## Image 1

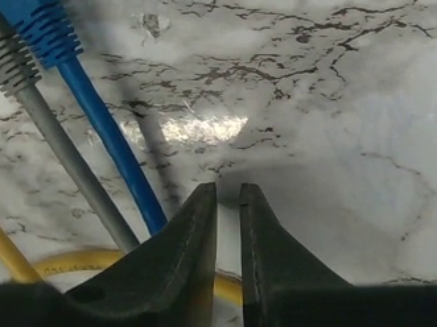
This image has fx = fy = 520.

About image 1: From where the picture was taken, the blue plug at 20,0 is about 13.1 cm away.
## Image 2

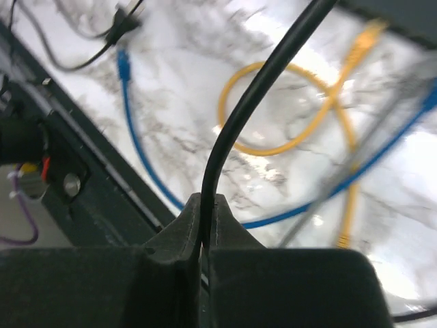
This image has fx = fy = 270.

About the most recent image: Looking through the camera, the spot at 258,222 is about 25.7 cm away.
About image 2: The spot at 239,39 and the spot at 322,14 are 17.6 cm apart.
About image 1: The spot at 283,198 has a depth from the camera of 15.0 cm.
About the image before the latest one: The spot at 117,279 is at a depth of 8.4 cm.
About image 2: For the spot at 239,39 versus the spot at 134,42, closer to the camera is the spot at 239,39.
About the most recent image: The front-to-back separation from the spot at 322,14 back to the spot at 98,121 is 24.9 cm.
